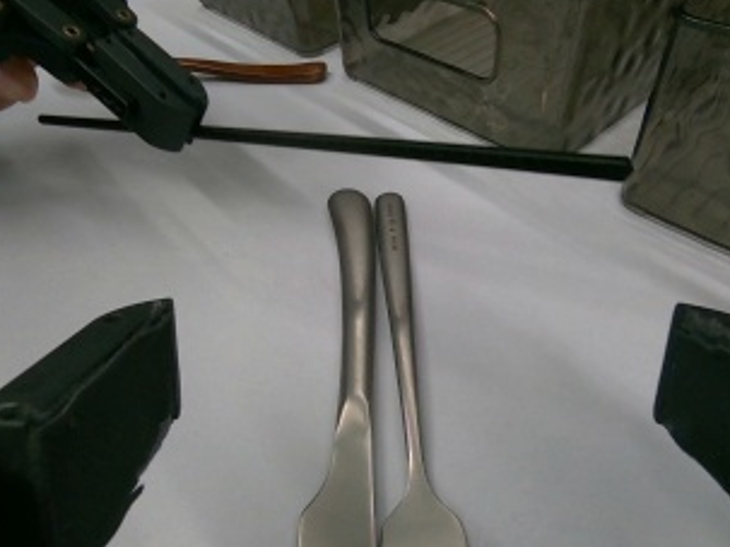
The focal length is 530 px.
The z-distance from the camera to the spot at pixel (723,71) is 16 cm.
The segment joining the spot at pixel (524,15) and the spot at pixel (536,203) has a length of 7 cm.
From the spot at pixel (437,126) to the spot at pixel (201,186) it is 12 cm.
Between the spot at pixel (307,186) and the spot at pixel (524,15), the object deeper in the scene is the spot at pixel (307,186).
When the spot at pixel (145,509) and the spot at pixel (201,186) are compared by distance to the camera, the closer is the spot at pixel (145,509).
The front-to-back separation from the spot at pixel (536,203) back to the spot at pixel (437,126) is 5 cm.
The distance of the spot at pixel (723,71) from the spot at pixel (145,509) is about 22 cm.
